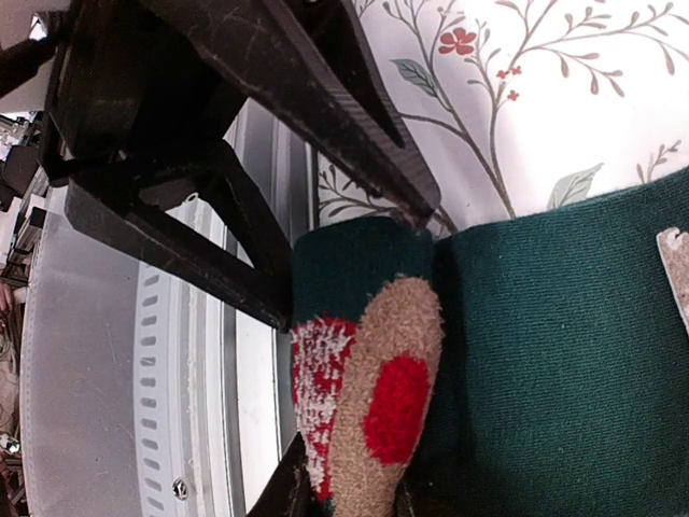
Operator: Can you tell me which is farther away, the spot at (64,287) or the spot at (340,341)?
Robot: The spot at (64,287) is the farther one.
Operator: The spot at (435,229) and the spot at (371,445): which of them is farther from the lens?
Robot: I think the spot at (435,229).
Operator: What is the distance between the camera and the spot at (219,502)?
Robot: Around 12.4 centimetres.
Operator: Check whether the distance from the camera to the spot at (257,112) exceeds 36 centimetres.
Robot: No.
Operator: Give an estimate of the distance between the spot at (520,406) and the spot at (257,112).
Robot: Around 16.6 centimetres, point to point.
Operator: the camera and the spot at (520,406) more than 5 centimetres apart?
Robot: Yes.
